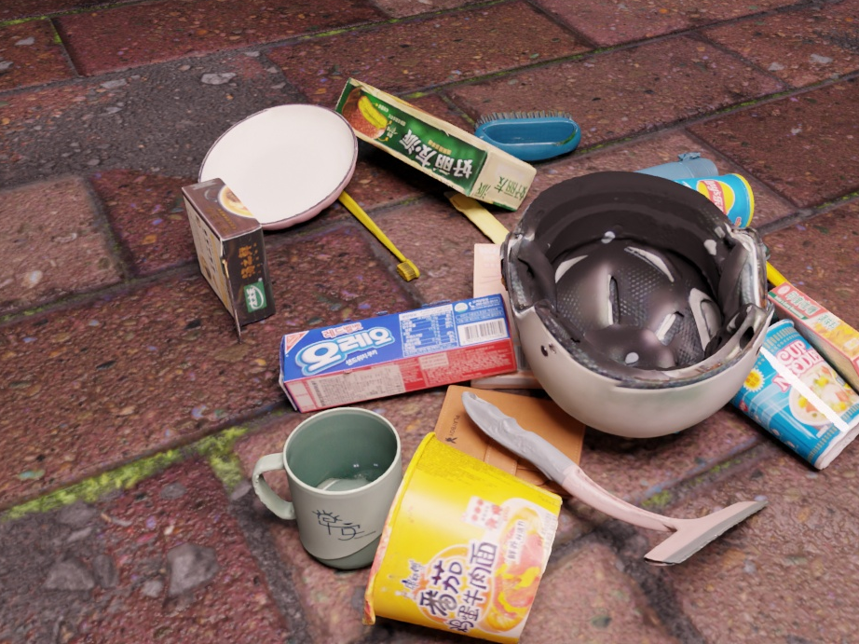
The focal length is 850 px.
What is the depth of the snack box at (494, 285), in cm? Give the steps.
Edges: (498, 244), (497, 389)
True span across the line of sight ≈ 14.3 cm
Span in pixels = √((498 − 497)² + (389 − 244)²) = 145 px
Depth = focal length × true span ÷ span in pixels = 850 × 14.3 ÷ 145 = 83.8 cm
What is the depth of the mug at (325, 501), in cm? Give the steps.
Edges: (344, 407), (344, 570)
True span across the line of sight ≈ 12.5 cm
Span in pixels = 570 − 407 = 163 px
Depth = focal length × true span ÷ span in pixels = 850 × 12.5 ÷ 163 = 65.2 cm
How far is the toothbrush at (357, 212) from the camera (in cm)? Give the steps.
Edges: (338, 196), (415, 279)
True span across the line of sight ≈ 13.0 cm
Span in pixels = √((415 − 338)² + (279 − 196)²) = 113 px
Depth = focal length × true span ÷ span in pixels = 850 × 13.0 ÷ 113 = 97.8 cm
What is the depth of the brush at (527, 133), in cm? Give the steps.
Edges: (475, 135), (580, 131)
True span across the line of sight ≈ 13.8 cm
Span in pixels = √((580 − 475)² + (135 − 131)²) = 105 px
Depth = focal length × true span ÷ span in pixels = 850 × 13.8 ÷ 105 = 111.7 cm
